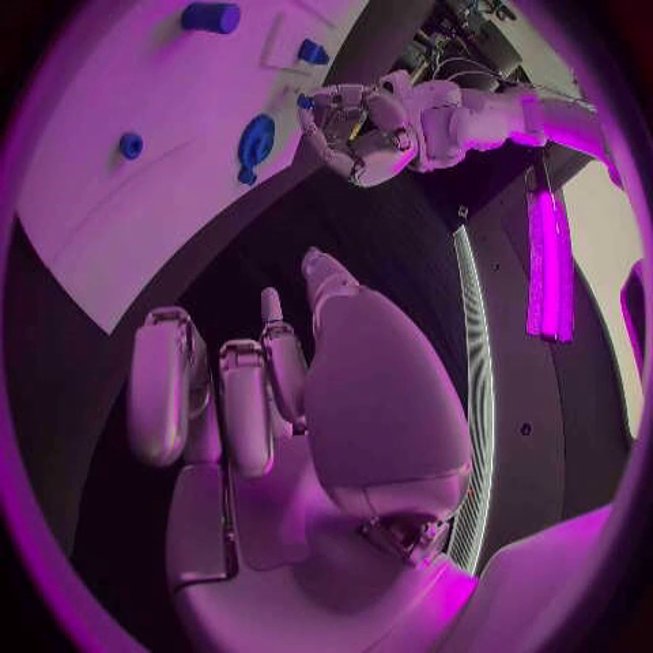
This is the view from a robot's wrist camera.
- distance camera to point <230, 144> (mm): 156
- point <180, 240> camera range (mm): 176
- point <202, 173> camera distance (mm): 148
